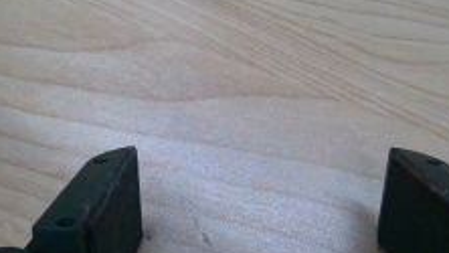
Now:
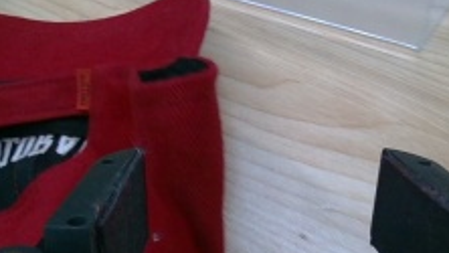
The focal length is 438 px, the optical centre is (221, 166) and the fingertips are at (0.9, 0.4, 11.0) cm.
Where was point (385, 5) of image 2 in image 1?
out of view
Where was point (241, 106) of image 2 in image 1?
out of view
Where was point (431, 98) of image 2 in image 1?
[212, 0]
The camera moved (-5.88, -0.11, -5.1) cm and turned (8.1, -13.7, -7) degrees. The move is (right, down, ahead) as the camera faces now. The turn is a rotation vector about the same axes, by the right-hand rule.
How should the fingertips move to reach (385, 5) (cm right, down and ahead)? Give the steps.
Match in image 1: out of view, so can't triangulate
Estimated depth ≈ 21.1 cm
Right of the camera = (x - centre x) * depth / focal length = (385 - 221) * 21.1 / 438 = 7.9 cm
Down from the camera = (y - centre y) * depth / focal length = (5 - 166) * 21.1 / 438 = -7.8 cm
From the fingertips = (right, down, depth) - fingertips = (7.9, -7.8, 21.1) - (0.9, 0.4, 11.0) = (7.0, -8.2, 10.1) cm
If I closed now, would that point be between the fingertips? no
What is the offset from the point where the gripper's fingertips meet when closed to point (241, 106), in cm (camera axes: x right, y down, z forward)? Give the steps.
Match in image 1: out of view, so can't triangulate
Estimated depth ≈ 21.0 cm
Right of the camera = (x - centre x) * depth / focal length = (241 - 221) * 21.0 / 438 = 1.0 cm
Down from the camera = (y - centre y) * depth / focal length = (106 - 166) * 21.0 / 438 = -2.9 cm
From the fingertips = (right, down, depth) - fingertips = (1.0, -2.9, 21.0) - (0.9, 0.4, 11.0) = (0.1, -3.3, 10.0) cm
If I closed now, would that point be between the fingertips? no
